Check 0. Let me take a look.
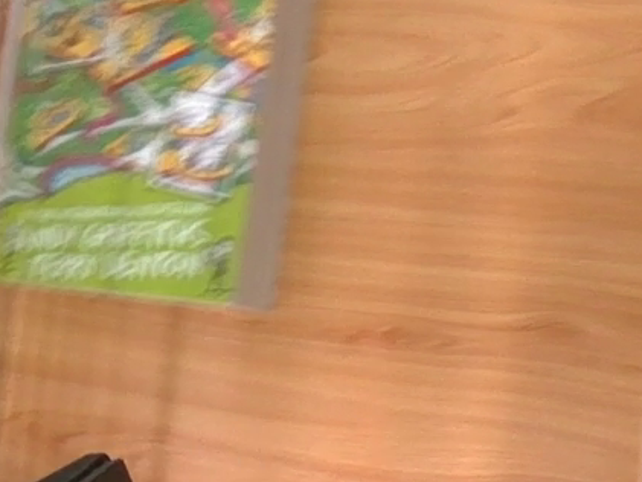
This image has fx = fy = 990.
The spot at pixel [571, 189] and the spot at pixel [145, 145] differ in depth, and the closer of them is the spot at pixel [571, 189].
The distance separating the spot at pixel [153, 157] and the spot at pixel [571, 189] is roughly 6.7 inches.
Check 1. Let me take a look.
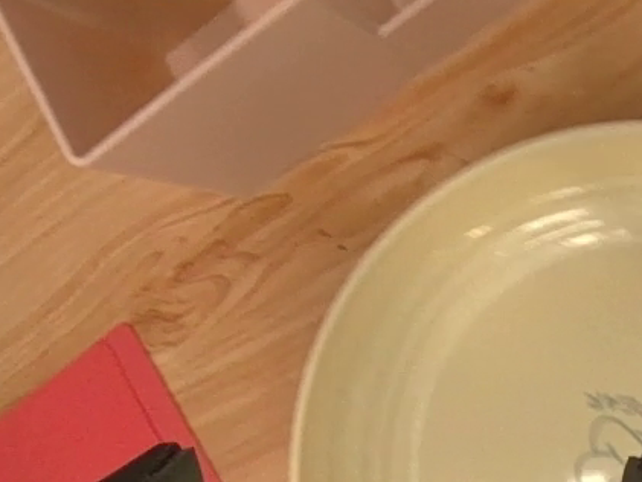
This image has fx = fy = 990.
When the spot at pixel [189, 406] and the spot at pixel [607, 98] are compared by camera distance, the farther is the spot at pixel [189, 406].
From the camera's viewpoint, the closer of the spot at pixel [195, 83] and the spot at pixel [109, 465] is the spot at pixel [195, 83].
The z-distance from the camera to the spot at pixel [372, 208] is 13.1 inches.
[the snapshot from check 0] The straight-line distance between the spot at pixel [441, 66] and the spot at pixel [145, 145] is 4.9 inches.
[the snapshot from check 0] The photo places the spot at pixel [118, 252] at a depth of 16.3 inches.
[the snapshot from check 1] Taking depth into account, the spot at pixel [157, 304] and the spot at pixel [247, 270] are 1.5 inches apart.
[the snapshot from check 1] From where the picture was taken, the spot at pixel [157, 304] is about 14.4 inches away.
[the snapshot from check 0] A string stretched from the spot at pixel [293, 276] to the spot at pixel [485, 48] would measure 4.6 inches.
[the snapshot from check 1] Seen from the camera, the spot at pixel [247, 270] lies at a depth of 13.8 inches.
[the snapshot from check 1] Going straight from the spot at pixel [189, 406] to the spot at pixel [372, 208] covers 3.9 inches.
